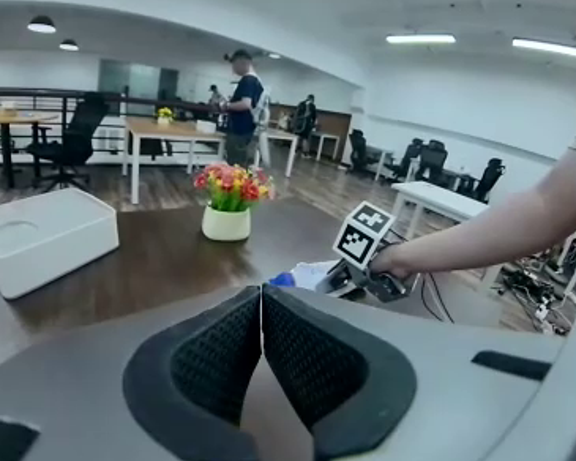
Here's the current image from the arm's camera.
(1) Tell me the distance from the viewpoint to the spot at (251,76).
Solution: Looking through the camera, the spot at (251,76) is about 207.6 cm away.
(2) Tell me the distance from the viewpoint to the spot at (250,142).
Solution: Looking through the camera, the spot at (250,142) is about 246.5 cm away.
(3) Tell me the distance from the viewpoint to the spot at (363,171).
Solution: Looking through the camera, the spot at (363,171) is about 588.7 cm away.
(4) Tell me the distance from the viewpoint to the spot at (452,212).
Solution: Looking through the camera, the spot at (452,212) is about 144.7 cm away.
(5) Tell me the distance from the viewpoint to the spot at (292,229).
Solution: Looking through the camera, the spot at (292,229) is about 73.8 cm away.
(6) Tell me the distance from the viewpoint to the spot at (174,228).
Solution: Looking through the camera, the spot at (174,228) is about 59.5 cm away.
